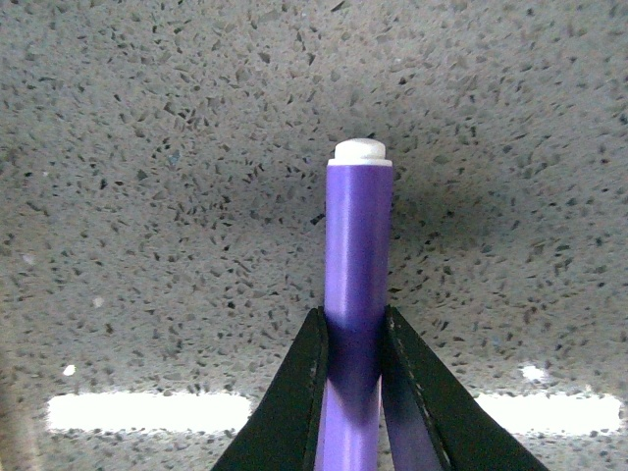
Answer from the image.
What's the distance to the spot at pixel [448, 222] from the camera position in centimetres? Leave out the unit.
10.2
What's the as-the-crow-flies distance from the spot at pixel [416, 65] to the spot at pixel [534, 375] in centimetres? Leave out the unit.
8.9
Depth reading at the spot at pixel [552, 368] in centimetres? Leave out the unit.
10.7
Let me check the distance from the spot at pixel [271, 25] to the spot at pixel [552, 368]. Give it in centimetres. Leave out the unit.
11.8
What distance is there between the spot at pixel [167, 342] and the spot at pixel [448, 222] in centimetres? Leave out the unit.
8.4
I need to know: is the spot at pixel [516, 127] over 6 centimeters from the camera?
yes
Is distance camera to the spot at pixel [534, 375] smaller than 18 centimeters?
yes
What depth would a depth sensor at the camera report for the spot at pixel [416, 65] in centimetres? Leave out the unit.
9.7
